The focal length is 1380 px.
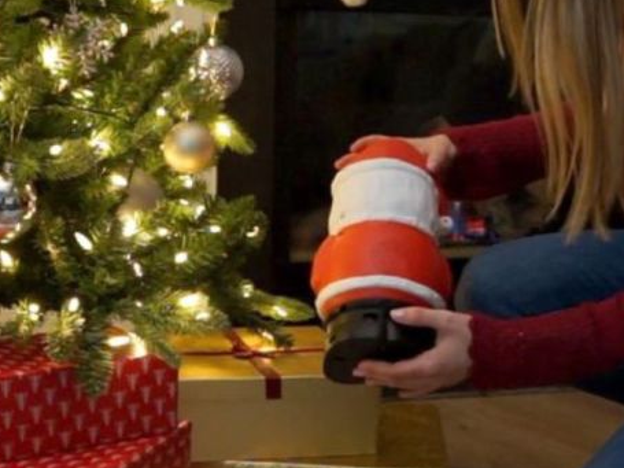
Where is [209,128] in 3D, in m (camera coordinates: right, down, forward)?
(-0.12, -0.13, 1.67)

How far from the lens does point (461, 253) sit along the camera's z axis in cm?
288

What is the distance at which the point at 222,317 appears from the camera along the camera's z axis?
1.51 m

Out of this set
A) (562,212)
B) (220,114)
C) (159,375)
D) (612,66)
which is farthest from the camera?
(562,212)

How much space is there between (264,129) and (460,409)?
789 millimetres

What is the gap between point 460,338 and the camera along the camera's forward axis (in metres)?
1.22

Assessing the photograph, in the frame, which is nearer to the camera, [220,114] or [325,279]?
[325,279]

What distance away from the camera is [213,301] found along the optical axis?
5.55 ft

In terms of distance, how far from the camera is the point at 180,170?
5.52 feet

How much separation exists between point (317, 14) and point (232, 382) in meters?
1.43

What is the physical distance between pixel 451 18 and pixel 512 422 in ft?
3.78

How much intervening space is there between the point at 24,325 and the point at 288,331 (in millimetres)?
379

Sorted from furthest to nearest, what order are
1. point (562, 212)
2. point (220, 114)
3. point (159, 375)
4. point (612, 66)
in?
point (562, 212) > point (220, 114) > point (159, 375) > point (612, 66)

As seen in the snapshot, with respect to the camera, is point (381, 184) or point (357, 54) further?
point (357, 54)

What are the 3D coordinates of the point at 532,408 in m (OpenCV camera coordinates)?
(0.34, 0.27, 2.14)

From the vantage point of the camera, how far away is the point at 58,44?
1560 mm

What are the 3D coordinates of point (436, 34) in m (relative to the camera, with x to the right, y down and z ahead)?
(0.27, -0.43, 2.94)

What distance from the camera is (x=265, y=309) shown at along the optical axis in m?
1.75

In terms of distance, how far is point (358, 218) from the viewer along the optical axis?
125 centimetres

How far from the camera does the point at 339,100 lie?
9.52 feet

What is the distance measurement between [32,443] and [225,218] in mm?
419

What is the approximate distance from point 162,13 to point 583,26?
704 mm

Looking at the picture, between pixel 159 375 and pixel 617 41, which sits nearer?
pixel 617 41
